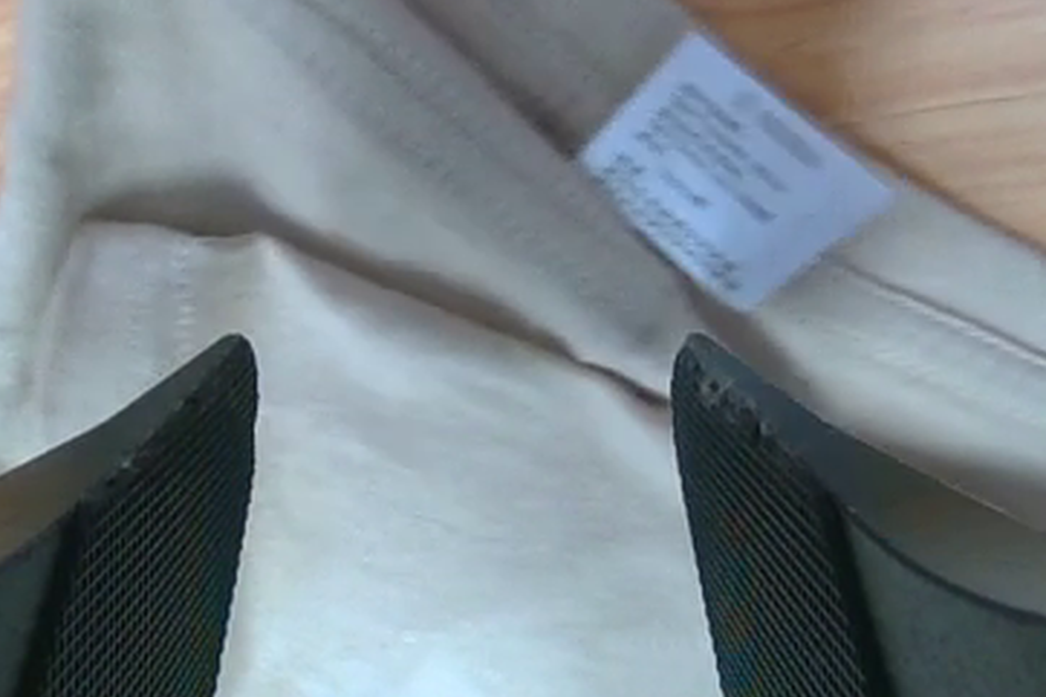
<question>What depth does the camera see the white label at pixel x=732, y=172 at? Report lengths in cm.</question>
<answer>The depth is 14.1 cm.</answer>
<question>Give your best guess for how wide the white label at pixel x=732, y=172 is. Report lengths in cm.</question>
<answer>3.3 cm or so.</answer>
